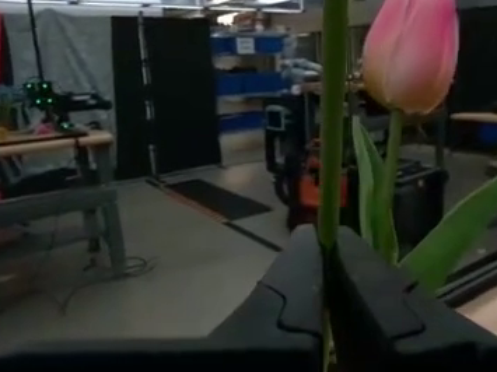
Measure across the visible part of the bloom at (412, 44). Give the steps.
Physical size ≈ 3.0 cm
Opposite edges: (371, 29), (455, 60)
Size in pixels = √((455 - 371)² + (60 - 29)²) = 90 px
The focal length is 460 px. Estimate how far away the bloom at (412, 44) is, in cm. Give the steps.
Distance = focal length · physical size / size in pixels = 460 · 3.0 / 90 = 15.3 cm
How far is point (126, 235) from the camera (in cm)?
323.3
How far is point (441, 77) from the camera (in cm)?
15.2
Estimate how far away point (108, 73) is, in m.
4.063
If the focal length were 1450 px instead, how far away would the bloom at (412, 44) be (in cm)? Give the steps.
Distance = focal length · physical size / size in pixels = 1450 · 3.0 / 90 = 48.3 cm
